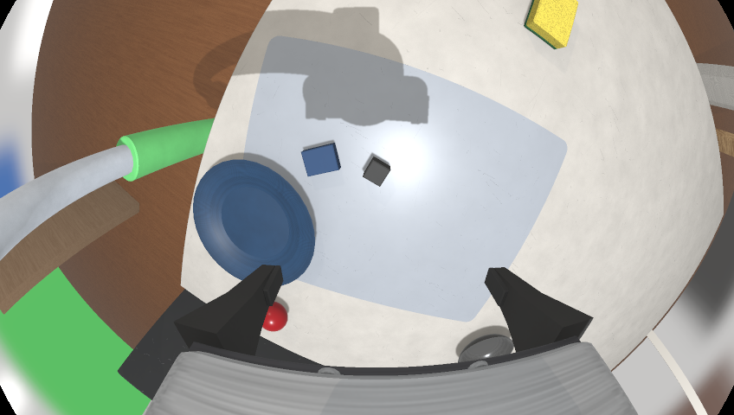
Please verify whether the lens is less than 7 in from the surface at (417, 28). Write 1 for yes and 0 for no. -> 0
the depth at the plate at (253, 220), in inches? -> 14.3
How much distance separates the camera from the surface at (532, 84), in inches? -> 10.3
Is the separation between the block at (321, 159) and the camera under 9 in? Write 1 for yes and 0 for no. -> 0
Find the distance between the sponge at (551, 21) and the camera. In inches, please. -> 7.8
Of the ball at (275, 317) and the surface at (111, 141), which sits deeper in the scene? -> surface at (111, 141)
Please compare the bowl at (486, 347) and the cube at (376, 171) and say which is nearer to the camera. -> cube
